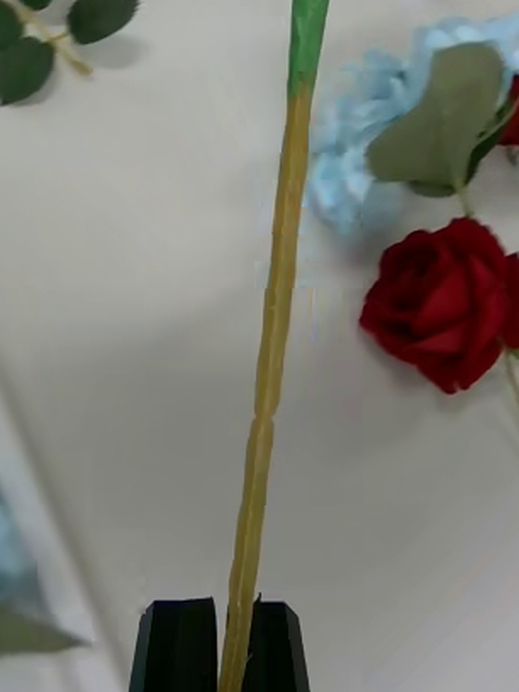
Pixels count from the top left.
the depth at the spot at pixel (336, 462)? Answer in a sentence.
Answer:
The spot at pixel (336, 462) has a depth from the camera of 369mm.
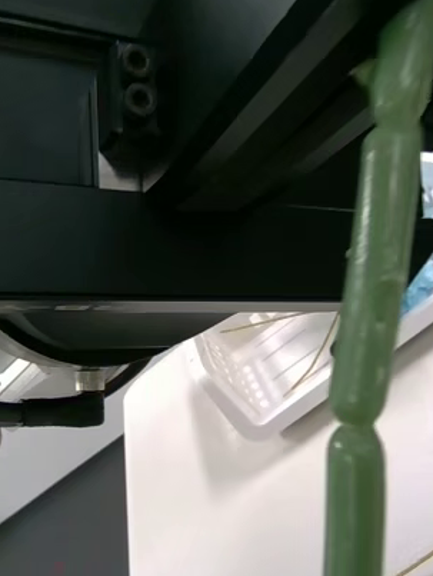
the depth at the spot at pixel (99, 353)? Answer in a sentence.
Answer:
The spot at pixel (99, 353) has a depth from the camera of 160mm.
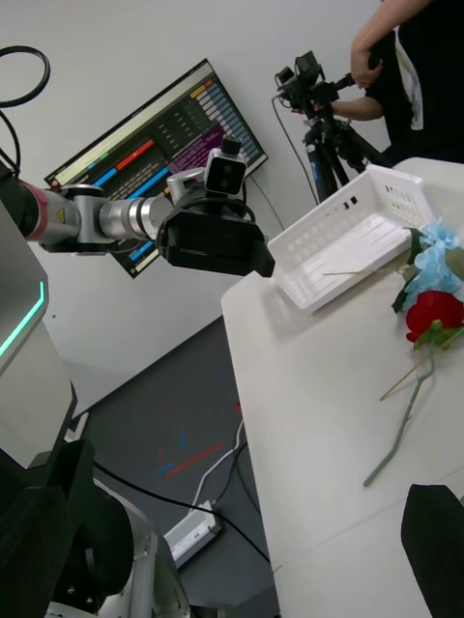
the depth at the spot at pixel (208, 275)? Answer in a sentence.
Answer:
The spot at pixel (208, 275) has a depth from the camera of 2746mm.
